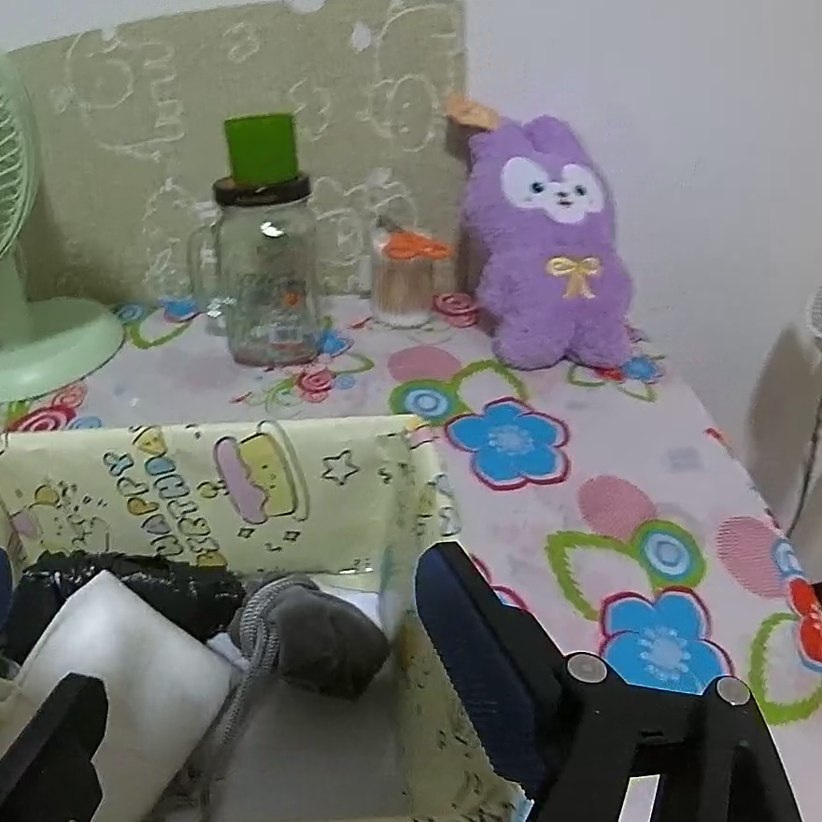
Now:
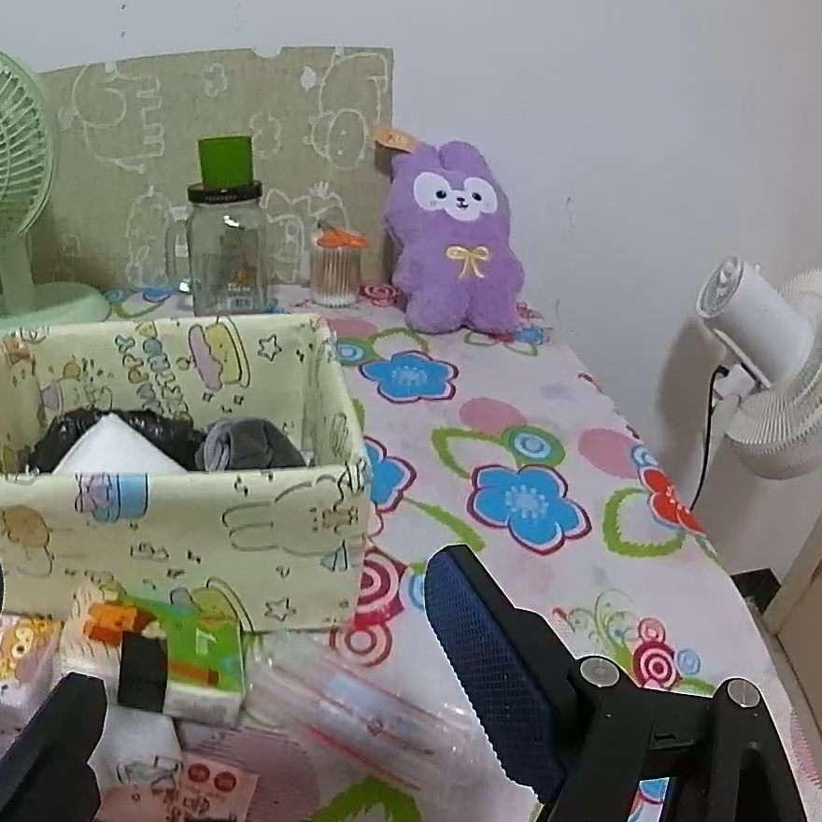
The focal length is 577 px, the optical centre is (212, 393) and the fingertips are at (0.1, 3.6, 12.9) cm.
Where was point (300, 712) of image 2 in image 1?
out of view
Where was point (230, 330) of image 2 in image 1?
[278, 443]
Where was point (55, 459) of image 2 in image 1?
[33, 634]
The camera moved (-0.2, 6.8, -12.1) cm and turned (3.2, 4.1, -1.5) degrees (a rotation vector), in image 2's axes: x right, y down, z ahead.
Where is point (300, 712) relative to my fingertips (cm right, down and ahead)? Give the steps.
Match in image 1: out of view, so can't triangulate
Depth ≈ 21.3 cm
Right of the camera ≈ 3.7 cm
Down from the camera ≈ 13.3 cm
Offset = (right, down, depth) − fingertips = (3.7, 13.3, 21.3) − (0.1, 3.6, 12.9) = (3.6, 9.7, 8.4) cm
Between the fingers? no
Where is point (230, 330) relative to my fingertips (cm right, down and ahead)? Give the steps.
Match in image 1: (278, 443)
Lens distortion: small
Without the rotation = (278, 443) rotated by (-3.2, -4.1, 1.5) degrees = (235, 476)
Shift in y = 476 − 330 = 146 px
Pixels from centre = 476 − 393 = 83 px
Depth = (focal length × move down − pixels from centre × move ahead) / shift = (577 × 6.8 − 83 × (-12.1)) / 146 = (3923.6 − (-1004.3)) / 146 = 4927.9 / 146 = 33.8 cm
Right of the camera = (x − centre x) × depth / focal length = (230 − 212) × 33.8 / 577 = 1.1 cm
Down from the camera = (y − centre y) × depth / focal length = (330 − 393) × 33.8 / 577 = -3.7 cm
Offset = (right, down, depth) − fingertips = (1.1, -3.7, 33.8) − (0.1, 3.6, 12.9) = (1.0, -7.3, 20.9) cm
Between the fingers? no
